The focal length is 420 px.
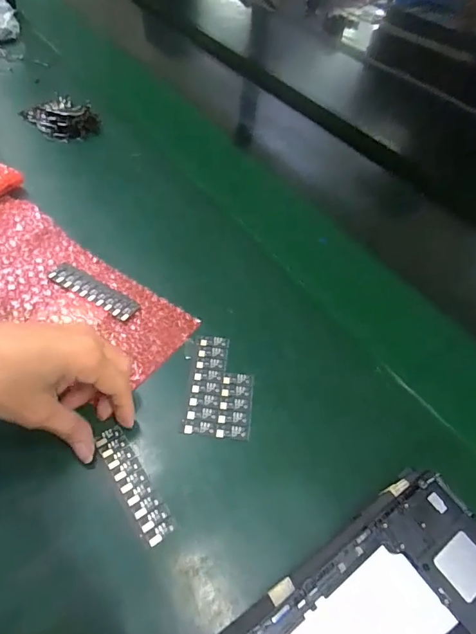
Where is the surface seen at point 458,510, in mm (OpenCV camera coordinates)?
(148, 130, 279)

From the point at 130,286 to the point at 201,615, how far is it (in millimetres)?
276

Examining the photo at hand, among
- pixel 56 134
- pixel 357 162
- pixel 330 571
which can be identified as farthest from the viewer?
pixel 357 162

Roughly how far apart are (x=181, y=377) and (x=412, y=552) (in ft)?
0.674

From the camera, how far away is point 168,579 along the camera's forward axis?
0.854 feet

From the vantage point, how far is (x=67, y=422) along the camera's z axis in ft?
0.938

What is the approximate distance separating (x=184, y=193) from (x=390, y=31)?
2.097 feet

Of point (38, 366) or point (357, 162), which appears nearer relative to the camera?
point (38, 366)

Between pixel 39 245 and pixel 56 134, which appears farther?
pixel 56 134

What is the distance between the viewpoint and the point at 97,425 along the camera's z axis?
1.044 ft

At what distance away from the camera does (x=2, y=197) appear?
46.5 cm

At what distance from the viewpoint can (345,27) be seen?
1.090 m

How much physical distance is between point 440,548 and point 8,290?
410mm

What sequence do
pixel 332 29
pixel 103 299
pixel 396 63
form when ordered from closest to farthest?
pixel 103 299
pixel 396 63
pixel 332 29

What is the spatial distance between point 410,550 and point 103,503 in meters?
0.202

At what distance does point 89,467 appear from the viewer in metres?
0.300

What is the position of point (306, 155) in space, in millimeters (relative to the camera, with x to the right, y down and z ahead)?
(114, -269, 693)

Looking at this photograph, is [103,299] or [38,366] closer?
[38,366]

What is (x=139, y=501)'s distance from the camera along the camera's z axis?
287mm

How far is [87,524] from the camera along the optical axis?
27.7 cm

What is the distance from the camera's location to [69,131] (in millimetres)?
572

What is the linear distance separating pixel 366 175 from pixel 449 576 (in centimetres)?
56.1

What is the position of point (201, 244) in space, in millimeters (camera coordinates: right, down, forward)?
(-65, -129, 742)
